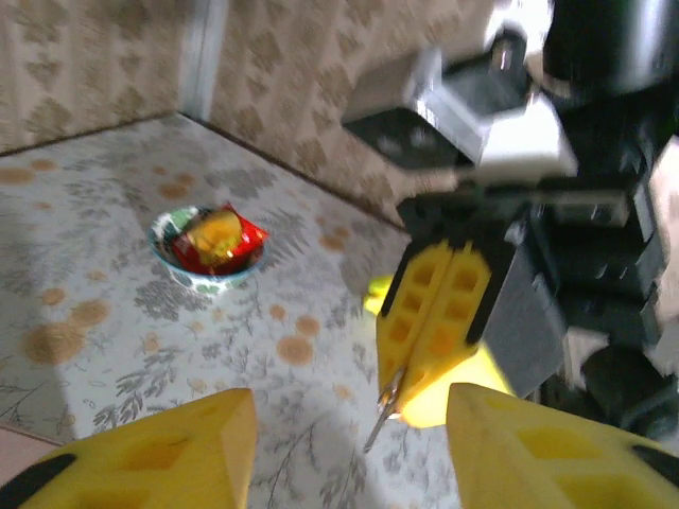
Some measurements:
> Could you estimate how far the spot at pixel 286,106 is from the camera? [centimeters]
The camera is 75.8 cm from the spot at pixel 286,106.
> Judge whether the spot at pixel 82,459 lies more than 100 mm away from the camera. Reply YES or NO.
NO
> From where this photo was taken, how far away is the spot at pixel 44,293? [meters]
0.391 m from the camera.
